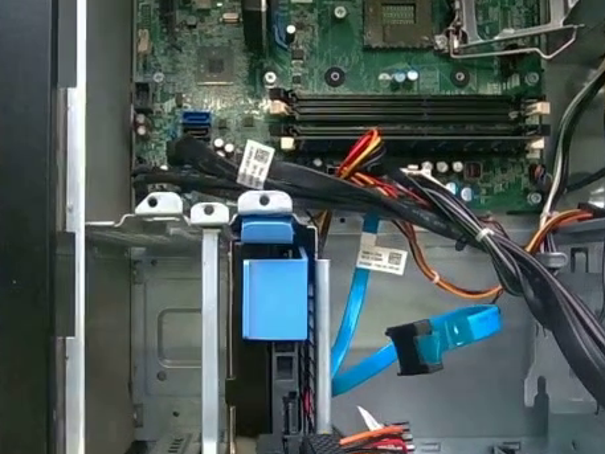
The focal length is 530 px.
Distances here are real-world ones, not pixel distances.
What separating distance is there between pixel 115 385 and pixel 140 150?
0.442 feet

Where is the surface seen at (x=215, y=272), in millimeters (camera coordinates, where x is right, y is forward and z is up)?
(-29, 170, -15)

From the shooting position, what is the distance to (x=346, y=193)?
246 mm

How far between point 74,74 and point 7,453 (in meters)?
0.114

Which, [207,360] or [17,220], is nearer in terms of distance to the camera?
[17,220]

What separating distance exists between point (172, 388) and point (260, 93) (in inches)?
7.29

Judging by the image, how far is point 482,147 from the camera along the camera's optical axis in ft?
1.019

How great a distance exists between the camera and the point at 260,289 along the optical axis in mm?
168

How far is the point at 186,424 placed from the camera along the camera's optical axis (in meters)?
0.309

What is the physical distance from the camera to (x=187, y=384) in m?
0.311

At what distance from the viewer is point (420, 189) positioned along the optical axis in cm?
26.5

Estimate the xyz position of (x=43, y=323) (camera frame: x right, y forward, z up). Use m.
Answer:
(-0.075, 0.146, -0.028)

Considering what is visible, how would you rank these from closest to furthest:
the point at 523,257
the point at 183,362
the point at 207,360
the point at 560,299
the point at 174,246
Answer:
the point at 207,360, the point at 560,299, the point at 523,257, the point at 174,246, the point at 183,362

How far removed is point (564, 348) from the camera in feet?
0.709

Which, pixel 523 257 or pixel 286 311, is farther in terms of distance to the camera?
pixel 523 257

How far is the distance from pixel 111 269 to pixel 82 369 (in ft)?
0.407

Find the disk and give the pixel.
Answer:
(276, 298)

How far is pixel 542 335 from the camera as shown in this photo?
275 millimetres
